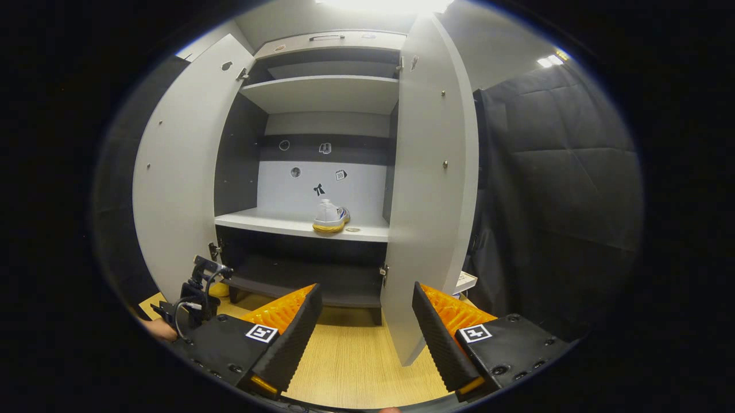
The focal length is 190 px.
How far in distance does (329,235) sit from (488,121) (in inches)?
42.65

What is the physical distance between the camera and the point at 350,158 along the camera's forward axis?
2.100ft

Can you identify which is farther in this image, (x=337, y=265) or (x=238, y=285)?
(x=337, y=265)

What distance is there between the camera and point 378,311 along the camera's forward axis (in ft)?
1.42

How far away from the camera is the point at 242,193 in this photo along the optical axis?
20.46 inches

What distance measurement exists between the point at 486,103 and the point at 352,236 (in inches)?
45.53

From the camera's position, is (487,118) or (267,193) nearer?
(267,193)

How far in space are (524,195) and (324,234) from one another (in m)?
0.82

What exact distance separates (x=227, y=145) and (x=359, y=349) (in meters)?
0.71

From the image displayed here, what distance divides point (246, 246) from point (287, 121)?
55.7 centimetres

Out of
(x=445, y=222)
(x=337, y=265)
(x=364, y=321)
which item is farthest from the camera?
(x=337, y=265)

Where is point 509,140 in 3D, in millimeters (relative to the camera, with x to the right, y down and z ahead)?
(686, -392, 643)

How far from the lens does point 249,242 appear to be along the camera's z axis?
21.60 inches

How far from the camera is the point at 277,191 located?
63.7 cm

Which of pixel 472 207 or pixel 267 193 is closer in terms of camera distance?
pixel 472 207

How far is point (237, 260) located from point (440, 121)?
643 millimetres

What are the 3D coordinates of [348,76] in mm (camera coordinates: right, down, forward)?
(-55, -409, 360)

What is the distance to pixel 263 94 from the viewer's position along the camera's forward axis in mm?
397

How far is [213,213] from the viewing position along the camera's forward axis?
357mm

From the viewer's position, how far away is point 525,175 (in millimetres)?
574

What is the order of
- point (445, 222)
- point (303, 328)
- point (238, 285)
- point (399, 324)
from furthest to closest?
point (238, 285) > point (399, 324) > point (445, 222) > point (303, 328)

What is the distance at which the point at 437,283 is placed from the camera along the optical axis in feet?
0.53

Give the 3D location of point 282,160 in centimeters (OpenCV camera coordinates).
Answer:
(-33.1, -21.9, 61.8)
